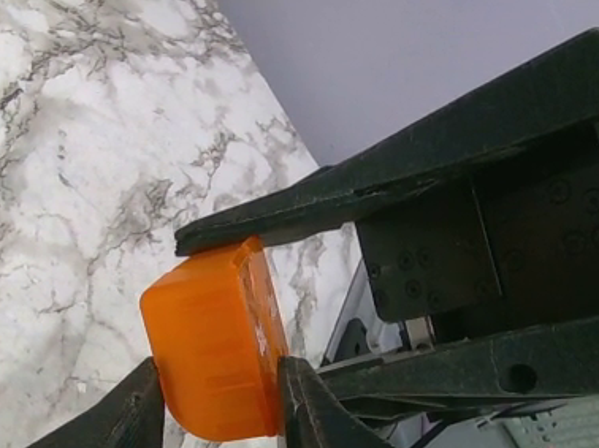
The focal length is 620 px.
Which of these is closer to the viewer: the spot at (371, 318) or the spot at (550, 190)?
The spot at (550, 190)
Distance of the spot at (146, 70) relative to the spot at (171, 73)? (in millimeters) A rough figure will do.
About 36 mm
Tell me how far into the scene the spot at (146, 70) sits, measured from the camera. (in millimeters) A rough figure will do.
About 516 mm
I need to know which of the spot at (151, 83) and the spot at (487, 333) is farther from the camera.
The spot at (151, 83)
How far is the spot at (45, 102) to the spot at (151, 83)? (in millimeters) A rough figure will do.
About 132 mm
